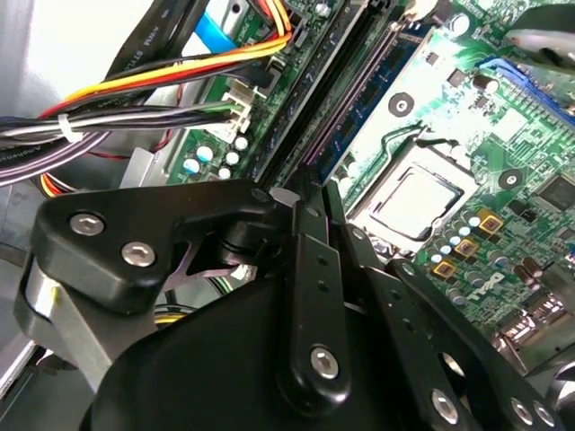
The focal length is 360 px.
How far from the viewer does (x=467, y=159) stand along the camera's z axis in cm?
17.8

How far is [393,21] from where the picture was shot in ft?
0.462

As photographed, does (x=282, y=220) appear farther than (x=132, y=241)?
Yes

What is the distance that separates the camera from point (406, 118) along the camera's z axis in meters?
0.168

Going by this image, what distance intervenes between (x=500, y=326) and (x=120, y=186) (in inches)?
10.22

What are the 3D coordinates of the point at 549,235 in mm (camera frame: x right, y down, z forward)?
(153, 13, 204)

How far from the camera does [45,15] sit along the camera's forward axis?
0.163m

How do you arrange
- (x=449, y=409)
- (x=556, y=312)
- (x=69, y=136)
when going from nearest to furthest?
(x=449, y=409) → (x=69, y=136) → (x=556, y=312)

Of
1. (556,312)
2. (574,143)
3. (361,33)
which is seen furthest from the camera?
(556,312)

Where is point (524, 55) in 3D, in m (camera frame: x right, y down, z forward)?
(0.097, -0.065, 0.144)

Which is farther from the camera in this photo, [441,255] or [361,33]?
[441,255]

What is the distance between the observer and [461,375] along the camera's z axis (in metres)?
0.089

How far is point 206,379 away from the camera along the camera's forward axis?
0.194 feet

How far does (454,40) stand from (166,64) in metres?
0.120

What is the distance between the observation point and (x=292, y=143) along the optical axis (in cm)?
16.9

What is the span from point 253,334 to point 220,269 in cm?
4.5

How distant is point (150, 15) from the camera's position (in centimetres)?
10.1

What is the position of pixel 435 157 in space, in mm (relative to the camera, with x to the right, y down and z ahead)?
(74, -28, 175)

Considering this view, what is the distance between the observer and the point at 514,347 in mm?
239

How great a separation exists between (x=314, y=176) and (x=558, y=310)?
0.619ft

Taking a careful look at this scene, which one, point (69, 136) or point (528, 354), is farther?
point (528, 354)

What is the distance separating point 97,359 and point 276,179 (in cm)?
12.6
